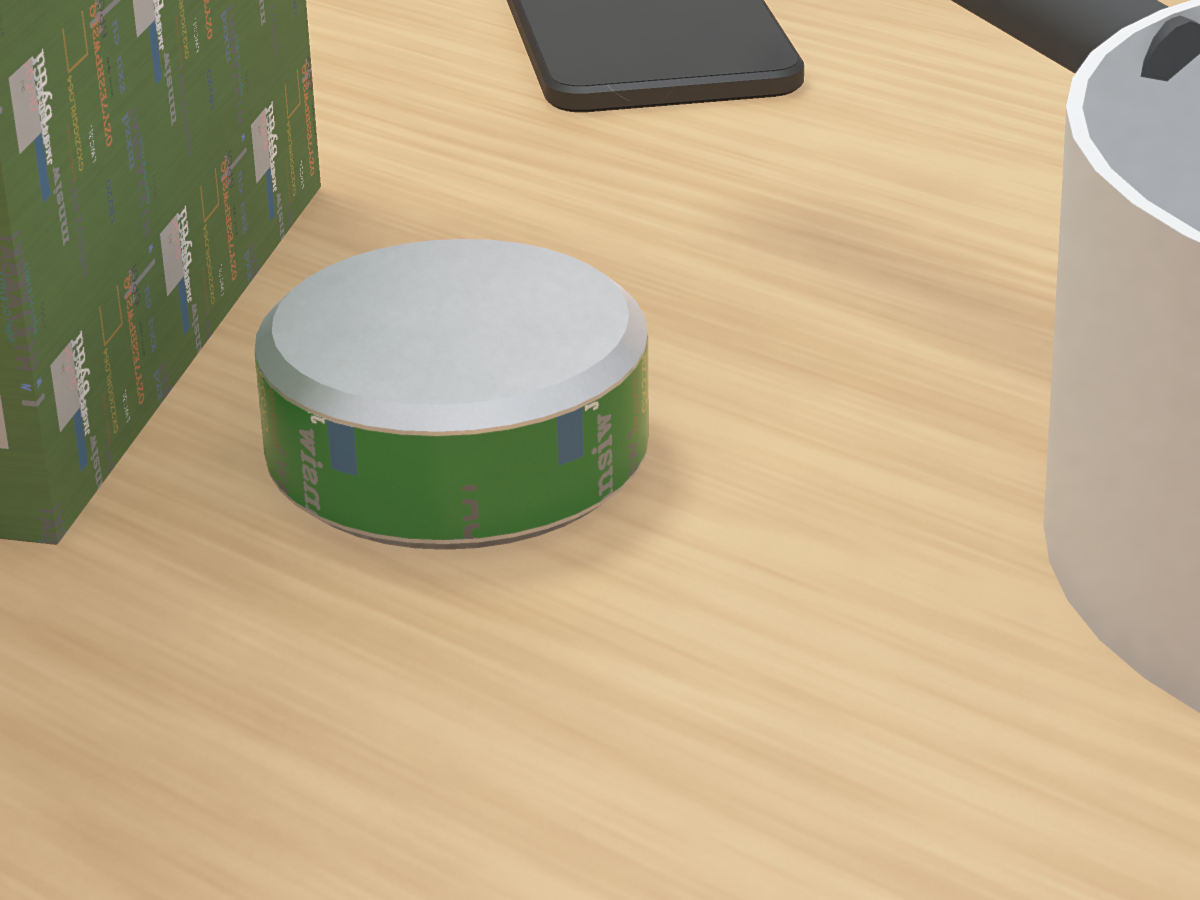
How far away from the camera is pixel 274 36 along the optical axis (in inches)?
24.97

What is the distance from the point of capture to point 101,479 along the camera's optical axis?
1.804 ft

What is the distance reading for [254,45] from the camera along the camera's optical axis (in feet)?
2.04

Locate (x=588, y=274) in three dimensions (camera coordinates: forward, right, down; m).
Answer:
(0.558, -0.003, -0.039)

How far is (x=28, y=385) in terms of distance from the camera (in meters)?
0.51

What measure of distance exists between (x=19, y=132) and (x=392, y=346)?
3.52 inches

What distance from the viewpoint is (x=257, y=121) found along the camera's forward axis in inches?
24.71

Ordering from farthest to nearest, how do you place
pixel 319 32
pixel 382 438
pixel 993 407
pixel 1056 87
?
pixel 319 32, pixel 1056 87, pixel 993 407, pixel 382 438

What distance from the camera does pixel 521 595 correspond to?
511mm

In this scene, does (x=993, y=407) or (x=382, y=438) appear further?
(x=993, y=407)

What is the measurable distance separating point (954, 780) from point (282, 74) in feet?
0.93

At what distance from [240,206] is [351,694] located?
18.0cm

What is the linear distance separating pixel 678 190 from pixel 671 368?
3.94 inches

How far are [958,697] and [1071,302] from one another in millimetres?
79

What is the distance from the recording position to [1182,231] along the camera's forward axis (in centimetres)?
43.5

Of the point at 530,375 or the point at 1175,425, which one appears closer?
the point at 1175,425

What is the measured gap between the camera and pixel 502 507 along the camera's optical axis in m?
0.52

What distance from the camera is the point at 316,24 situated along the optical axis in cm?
79.1

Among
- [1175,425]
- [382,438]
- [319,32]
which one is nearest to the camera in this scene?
[1175,425]

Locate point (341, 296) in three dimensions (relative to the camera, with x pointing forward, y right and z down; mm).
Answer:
(551, -57, -34)

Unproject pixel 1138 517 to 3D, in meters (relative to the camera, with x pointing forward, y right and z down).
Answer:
(0.470, 0.101, 0.013)

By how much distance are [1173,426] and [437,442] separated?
0.484 feet

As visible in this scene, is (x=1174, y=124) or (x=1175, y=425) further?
(x=1174, y=124)
